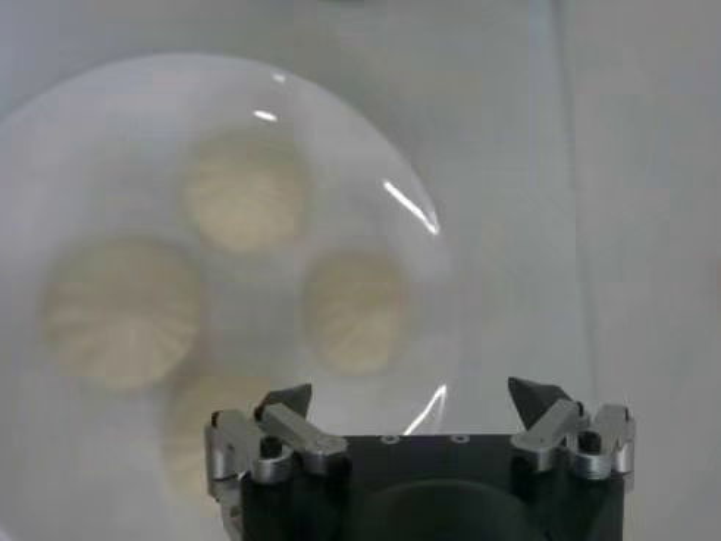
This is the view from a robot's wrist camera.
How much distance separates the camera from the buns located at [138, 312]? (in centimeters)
28.3 cm.
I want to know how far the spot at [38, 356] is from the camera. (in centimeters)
26.3 cm.
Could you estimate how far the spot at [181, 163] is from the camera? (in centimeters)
29.7 cm.
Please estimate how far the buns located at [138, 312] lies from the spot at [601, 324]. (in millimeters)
388 mm.
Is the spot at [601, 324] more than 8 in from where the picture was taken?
Yes.
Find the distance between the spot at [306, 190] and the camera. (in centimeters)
32.7 cm.
